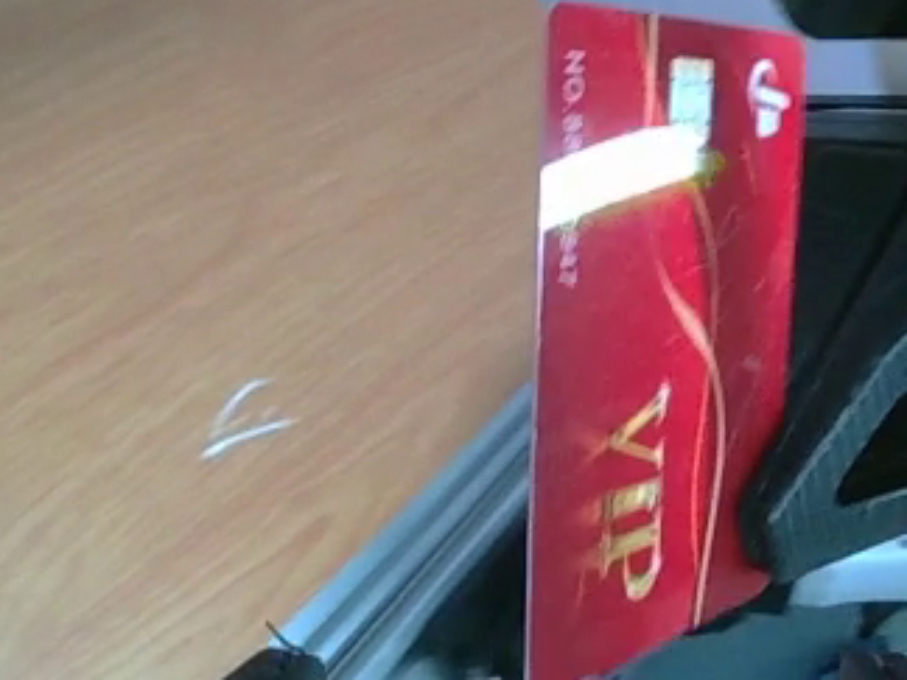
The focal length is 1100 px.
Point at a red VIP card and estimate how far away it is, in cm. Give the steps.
Location: (673, 116)
Edge pixels: (644, 650), (679, 22)
Size in the image = √((679 − 644)² + (650 − 22)²) = 629 px
Actual size ≈ 8.4 cm
Depth = focal length × actual size / size in the image = 1100 × 8.4 / 629 = 14.7 cm
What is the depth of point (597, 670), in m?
0.14
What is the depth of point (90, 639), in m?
0.37
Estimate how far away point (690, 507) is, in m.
0.15
